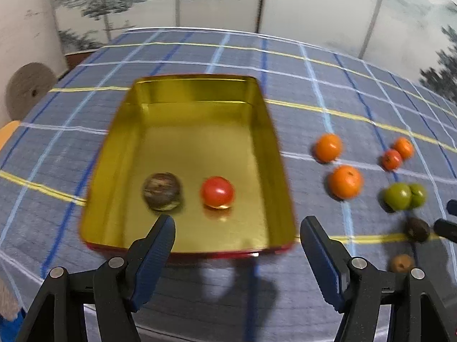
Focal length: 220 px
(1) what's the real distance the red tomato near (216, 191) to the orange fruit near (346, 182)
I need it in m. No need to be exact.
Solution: 0.14
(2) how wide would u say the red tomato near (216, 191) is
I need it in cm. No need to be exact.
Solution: 3
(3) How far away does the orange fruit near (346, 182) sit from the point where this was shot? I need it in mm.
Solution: 217
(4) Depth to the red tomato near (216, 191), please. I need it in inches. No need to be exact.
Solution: 8
